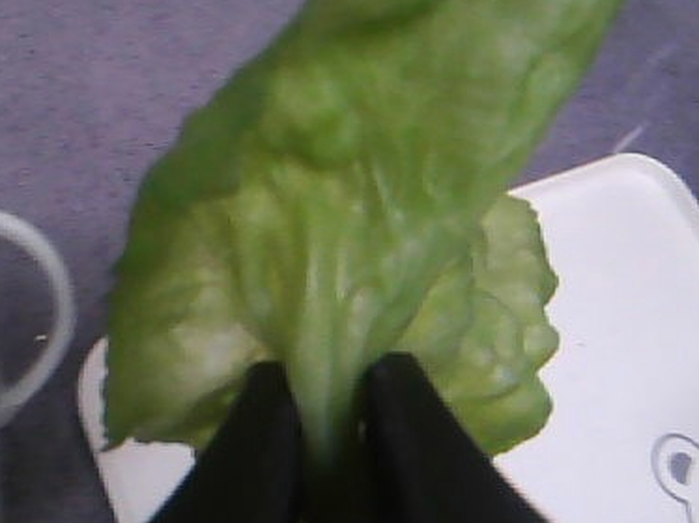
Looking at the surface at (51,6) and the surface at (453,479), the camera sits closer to the surface at (453,479).
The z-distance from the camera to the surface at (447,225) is 11.2 centimetres.
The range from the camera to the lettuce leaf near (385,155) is 11.0 centimetres.
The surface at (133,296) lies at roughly 12.4 centimetres from the camera.
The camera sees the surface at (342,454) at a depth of 11.1 centimetres.
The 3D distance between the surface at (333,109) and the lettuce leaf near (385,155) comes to 0.9 centimetres.
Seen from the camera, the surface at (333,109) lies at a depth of 11.1 centimetres.
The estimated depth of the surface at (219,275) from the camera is 11.9 centimetres.
